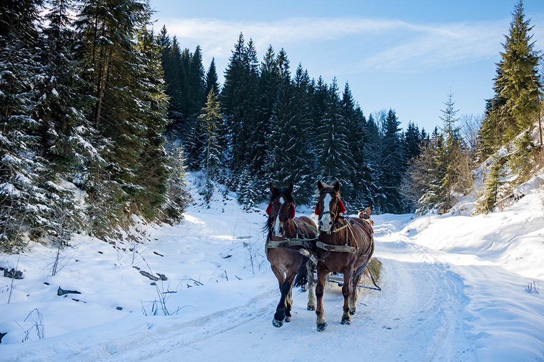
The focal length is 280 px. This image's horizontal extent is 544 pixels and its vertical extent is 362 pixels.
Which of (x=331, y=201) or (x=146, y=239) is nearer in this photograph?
(x=331, y=201)

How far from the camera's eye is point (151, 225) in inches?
635

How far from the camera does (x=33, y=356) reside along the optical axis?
3.45 m

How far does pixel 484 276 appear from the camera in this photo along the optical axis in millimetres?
7575

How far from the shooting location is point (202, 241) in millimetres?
15352

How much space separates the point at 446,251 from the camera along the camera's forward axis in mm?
13684

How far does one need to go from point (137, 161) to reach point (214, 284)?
8619 millimetres

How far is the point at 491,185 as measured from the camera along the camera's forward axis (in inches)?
678

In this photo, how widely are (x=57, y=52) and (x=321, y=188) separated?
9317 mm

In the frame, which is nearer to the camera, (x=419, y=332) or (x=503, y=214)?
(x=419, y=332)

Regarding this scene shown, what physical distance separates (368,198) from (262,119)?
1791 centimetres

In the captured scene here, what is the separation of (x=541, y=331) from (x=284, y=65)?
174 feet

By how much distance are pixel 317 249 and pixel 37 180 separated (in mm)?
7256

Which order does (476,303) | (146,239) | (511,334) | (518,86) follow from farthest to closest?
1. (518,86)
2. (146,239)
3. (476,303)
4. (511,334)

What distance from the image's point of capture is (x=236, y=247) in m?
13.5

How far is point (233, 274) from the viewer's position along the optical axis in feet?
31.5

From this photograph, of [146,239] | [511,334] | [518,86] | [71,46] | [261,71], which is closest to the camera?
[511,334]

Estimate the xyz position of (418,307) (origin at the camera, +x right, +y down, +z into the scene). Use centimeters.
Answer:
(300, 258, 567)

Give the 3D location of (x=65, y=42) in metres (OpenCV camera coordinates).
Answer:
(-7.80, -5.27, 11.12)

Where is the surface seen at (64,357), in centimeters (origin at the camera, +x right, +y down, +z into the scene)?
(-247, 212, 350)

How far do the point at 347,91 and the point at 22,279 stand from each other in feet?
143

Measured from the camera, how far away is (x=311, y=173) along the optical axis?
111 feet

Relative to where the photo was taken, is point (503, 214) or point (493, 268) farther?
point (503, 214)
